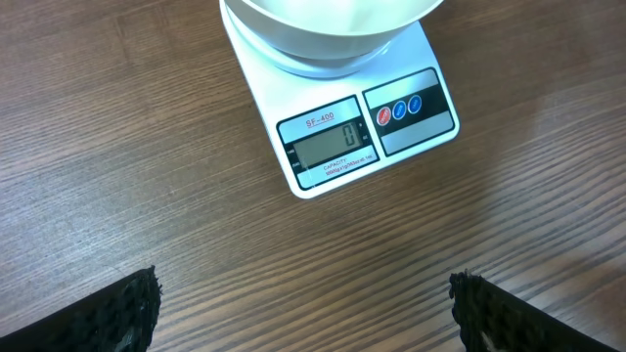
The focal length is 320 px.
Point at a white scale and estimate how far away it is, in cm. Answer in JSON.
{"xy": [353, 122], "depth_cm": 24.7}
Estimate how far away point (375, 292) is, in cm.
25.5
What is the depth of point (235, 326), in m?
0.237
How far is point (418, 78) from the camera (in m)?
0.257
